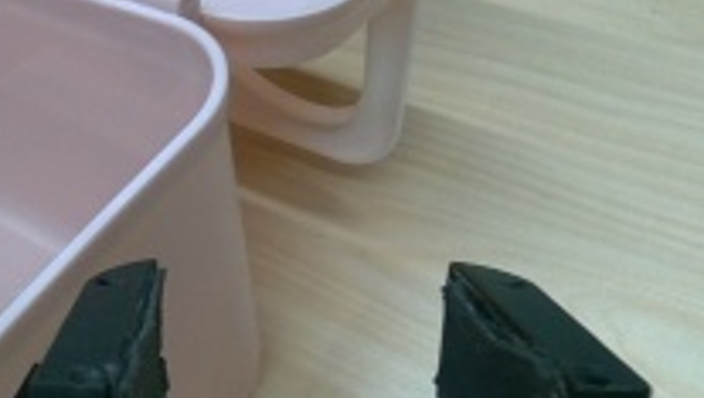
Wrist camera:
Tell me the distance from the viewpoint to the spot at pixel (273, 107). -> 29.1 cm
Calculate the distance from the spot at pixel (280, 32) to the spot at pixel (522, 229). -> 14.2 cm
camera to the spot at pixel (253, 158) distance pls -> 31.3 cm
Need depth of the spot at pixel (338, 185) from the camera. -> 30.3 cm
